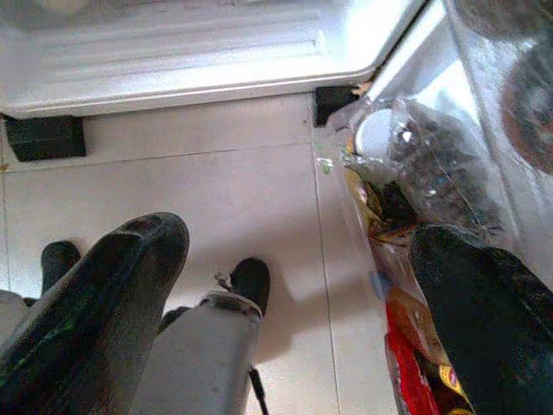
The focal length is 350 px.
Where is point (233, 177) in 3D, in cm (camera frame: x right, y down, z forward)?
(-7.7, -4.8, 63.9)

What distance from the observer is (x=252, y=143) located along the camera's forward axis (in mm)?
643

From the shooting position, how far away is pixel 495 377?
6.8cm

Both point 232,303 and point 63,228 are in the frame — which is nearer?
point 232,303

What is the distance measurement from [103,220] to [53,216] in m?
0.092

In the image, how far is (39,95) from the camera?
22.49 inches

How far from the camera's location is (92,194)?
2.088 feet

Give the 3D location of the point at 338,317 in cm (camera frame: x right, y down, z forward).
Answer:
(11.2, 20.4, 62.9)

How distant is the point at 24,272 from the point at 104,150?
26.3 cm

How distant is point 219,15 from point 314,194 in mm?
343

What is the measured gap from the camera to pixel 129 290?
0.067 metres

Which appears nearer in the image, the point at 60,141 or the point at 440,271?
the point at 440,271

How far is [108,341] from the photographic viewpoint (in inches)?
2.38

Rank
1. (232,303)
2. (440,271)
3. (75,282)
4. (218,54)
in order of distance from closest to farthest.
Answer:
(75,282) < (440,271) < (232,303) < (218,54)

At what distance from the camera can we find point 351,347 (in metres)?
0.625

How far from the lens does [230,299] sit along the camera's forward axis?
33.3cm

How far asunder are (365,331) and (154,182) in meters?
0.466

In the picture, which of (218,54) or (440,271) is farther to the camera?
(218,54)

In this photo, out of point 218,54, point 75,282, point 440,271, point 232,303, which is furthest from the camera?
point 218,54

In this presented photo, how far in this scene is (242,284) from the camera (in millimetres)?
602

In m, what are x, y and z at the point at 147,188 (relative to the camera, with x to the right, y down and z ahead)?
(-0.234, -0.028, 0.638)

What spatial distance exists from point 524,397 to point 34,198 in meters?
0.752
